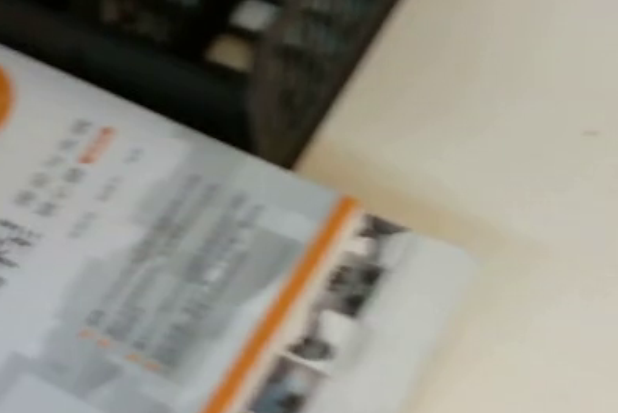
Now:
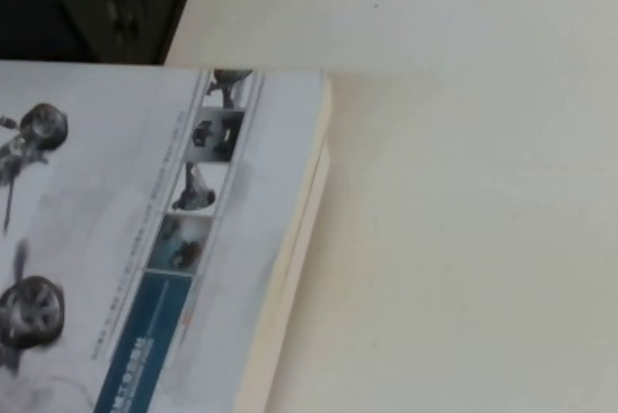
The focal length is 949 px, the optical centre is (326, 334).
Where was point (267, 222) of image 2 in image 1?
[377, 400]
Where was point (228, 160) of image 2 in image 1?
[354, 316]
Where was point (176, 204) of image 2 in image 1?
[292, 348]
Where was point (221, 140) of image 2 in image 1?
[354, 292]
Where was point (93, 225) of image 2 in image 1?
[205, 340]
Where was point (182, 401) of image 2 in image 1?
out of view
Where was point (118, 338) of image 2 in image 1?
out of view
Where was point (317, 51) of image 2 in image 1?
[463, 192]
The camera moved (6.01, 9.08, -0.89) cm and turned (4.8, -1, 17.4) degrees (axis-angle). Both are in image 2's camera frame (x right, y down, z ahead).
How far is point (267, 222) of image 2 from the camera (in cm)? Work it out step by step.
Match in image 1: (377, 400)
Lens distortion: small
Corrected for the turn = (377, 400) rotated by (-4.8, 1, -17.4) degrees = (424, 458)
Disparity in y = 458 - 222 = 236 px
Pixels from centre = 458 - 334 = 124 px
Depth = (focal length * move down - pixels from centre * move ahead) / disparity = (949 * 9.08 - 124 * (-0.89)) / 236 = (8616.92 - (-110.36)) / 236 = 8727.28 / 236 = 37.0 cm
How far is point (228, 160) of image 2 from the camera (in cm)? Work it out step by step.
Match in image 1: (354, 316)
Lens distortion: small
Corrected for the turn = (354, 316) rotated by (-4.8, 1, -17.4) degrees = (376, 384)
Disparity in y = 384 - 160 = 224 px
Pixels from centre = 384 - 334 = 50 px
Depth = (focal length * move down - pixels from centre * move ahead) / disparity = (949 * 9.08 - 50 * (-0.89)) / 224 = (8616.92 - (-44.5)) / 224 = 8661.42 / 224 = 38.7 cm
